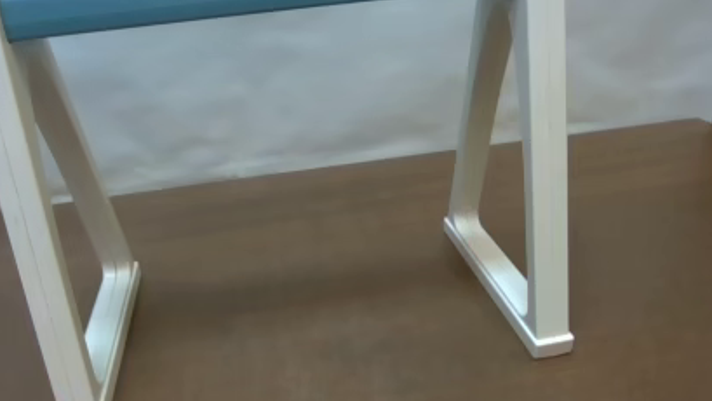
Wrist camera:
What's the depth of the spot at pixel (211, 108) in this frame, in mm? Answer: Depth: 603mm.
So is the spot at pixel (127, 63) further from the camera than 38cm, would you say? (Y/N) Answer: Y.
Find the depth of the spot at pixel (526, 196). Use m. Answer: Depth: 0.344m.
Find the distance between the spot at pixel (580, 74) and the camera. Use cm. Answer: About 67.7cm from the camera.
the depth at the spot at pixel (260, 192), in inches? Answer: Maybe 23.5in.
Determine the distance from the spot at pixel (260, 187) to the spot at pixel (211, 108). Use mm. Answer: 97mm
